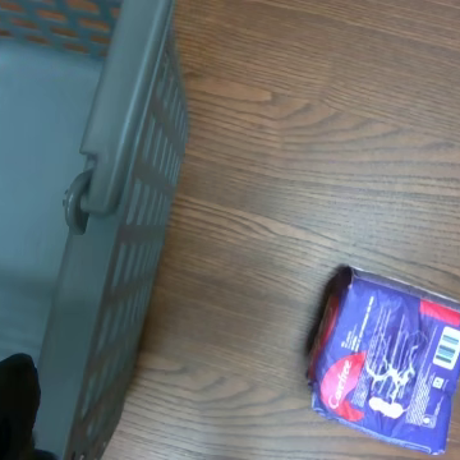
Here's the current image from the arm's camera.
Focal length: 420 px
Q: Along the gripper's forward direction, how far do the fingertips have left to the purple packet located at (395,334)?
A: 20.4 centimeters
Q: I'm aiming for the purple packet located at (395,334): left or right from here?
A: right
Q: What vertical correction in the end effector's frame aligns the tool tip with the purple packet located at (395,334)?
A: down by 15.8 centimeters
